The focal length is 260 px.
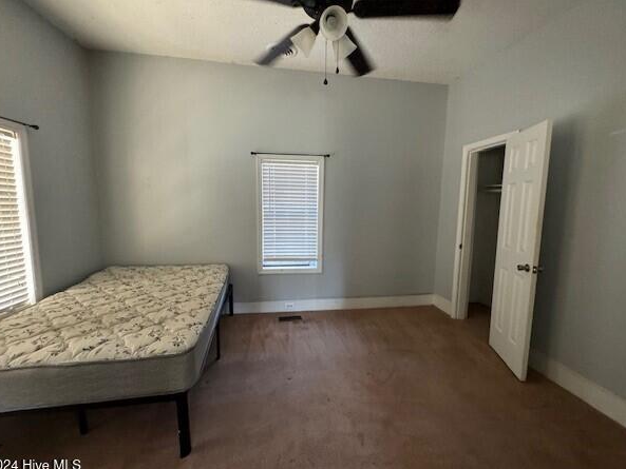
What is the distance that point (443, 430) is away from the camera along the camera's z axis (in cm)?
157

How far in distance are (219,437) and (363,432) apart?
0.85 metres

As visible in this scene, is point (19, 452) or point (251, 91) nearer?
point (19, 452)

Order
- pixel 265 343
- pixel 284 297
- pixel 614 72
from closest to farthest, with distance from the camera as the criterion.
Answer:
pixel 614 72
pixel 265 343
pixel 284 297

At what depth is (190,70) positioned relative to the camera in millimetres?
2688

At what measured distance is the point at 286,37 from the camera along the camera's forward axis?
5.49ft

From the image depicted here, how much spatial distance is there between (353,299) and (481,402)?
1.66m

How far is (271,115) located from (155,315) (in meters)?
2.30

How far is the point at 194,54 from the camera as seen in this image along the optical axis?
2594mm

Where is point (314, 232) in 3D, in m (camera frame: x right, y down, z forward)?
(0.01, -0.03, 3.13)

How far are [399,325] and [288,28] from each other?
10.2ft

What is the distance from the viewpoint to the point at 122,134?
2658 mm

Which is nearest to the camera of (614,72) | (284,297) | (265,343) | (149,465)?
(149,465)

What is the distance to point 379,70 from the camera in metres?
2.84

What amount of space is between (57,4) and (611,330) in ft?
14.7

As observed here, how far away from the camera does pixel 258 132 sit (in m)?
2.87

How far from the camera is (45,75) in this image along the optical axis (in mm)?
2034

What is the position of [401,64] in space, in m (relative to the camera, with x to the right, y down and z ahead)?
(0.92, -1.78, 2.72)

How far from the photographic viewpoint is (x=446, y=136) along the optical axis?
127 inches

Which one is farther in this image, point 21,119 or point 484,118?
point 484,118

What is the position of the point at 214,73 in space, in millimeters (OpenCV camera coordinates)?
(-1052, -1722, 2733)

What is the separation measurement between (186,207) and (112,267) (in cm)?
100

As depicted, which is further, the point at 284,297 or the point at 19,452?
the point at 284,297
